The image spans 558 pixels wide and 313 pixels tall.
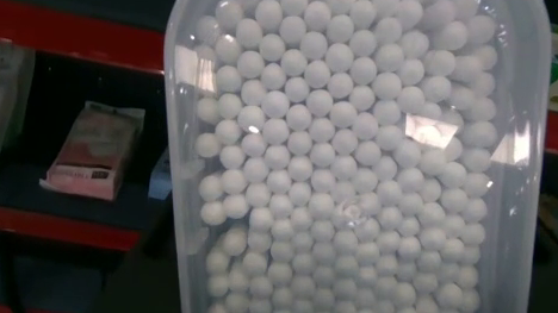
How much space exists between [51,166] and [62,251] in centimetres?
38.4

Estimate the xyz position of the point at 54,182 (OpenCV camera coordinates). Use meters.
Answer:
(-0.384, 0.045, 0.689)

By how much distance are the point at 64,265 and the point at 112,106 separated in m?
0.426

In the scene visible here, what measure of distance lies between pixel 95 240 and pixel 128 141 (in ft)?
0.626

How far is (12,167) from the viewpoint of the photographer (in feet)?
2.384

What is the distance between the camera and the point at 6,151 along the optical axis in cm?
73.9

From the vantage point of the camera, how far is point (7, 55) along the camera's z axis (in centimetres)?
74.0

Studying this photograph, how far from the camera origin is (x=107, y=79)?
82.3cm

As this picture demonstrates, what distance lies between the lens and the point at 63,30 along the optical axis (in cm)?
36.3

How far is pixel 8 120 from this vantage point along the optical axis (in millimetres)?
727

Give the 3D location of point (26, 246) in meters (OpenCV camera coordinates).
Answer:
(-0.613, 0.221, 0.982)

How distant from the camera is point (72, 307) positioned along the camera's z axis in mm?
919

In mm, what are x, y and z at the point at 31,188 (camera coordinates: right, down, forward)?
(-427, 56, 698)

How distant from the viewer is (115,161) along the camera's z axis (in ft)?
2.352

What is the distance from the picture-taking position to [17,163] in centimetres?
73.5

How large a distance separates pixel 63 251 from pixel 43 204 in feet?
1.201

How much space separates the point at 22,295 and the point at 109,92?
0.515 meters

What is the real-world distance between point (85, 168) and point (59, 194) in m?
0.062
